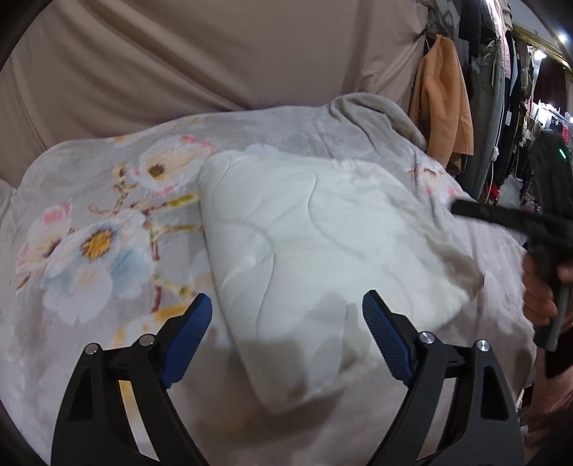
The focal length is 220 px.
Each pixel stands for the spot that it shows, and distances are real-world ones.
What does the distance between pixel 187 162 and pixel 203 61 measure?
0.889 feet

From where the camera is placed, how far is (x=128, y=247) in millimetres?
241

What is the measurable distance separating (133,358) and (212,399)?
0.132 metres

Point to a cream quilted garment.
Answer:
[314, 257]

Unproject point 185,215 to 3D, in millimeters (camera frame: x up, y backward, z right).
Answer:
(29, -294, -143)

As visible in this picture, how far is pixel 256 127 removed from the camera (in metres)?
0.472

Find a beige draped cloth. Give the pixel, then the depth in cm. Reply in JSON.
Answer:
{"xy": [214, 54], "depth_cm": 37.0}

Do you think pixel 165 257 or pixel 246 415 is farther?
pixel 165 257

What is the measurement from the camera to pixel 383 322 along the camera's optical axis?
0.086 metres

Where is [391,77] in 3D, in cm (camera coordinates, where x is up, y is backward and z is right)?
(50.6, -51.6, 34.2)

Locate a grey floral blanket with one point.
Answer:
(90,251)

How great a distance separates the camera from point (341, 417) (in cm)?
14.0

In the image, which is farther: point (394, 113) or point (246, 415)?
point (394, 113)

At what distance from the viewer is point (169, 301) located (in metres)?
0.203

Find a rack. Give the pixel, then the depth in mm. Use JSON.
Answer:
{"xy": [444, 96], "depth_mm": 480}

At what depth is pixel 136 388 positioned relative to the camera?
4.3 centimetres

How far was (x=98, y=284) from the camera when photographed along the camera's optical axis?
195mm

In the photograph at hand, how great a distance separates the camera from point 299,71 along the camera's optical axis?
494 mm

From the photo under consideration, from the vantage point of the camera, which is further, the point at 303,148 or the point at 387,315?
the point at 303,148

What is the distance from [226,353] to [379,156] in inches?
19.76

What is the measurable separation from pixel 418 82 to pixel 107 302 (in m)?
0.959
